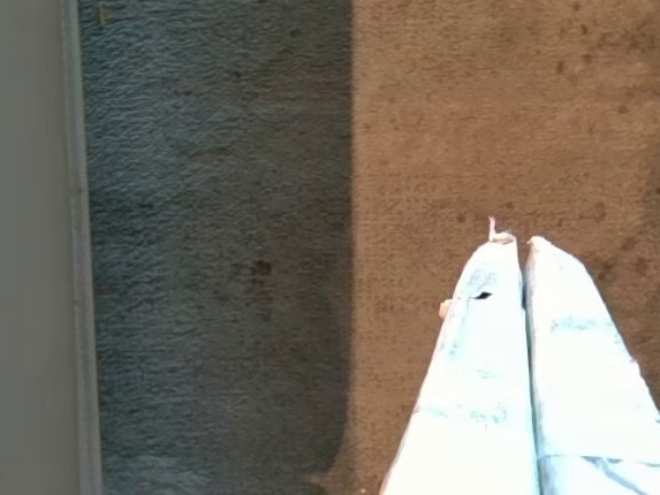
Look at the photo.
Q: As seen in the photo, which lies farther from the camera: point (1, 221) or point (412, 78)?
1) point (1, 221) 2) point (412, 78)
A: 2) point (412, 78)
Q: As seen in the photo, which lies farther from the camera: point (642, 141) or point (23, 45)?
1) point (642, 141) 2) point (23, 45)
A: 1) point (642, 141)
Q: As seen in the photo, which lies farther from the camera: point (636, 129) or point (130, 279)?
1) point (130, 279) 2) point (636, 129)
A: 1) point (130, 279)
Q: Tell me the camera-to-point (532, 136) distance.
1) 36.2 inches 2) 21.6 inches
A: 2) 21.6 inches
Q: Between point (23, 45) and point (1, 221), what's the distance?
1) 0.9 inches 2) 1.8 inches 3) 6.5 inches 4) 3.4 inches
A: 4) 3.4 inches
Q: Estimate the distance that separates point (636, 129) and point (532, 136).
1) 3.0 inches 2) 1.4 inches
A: 1) 3.0 inches
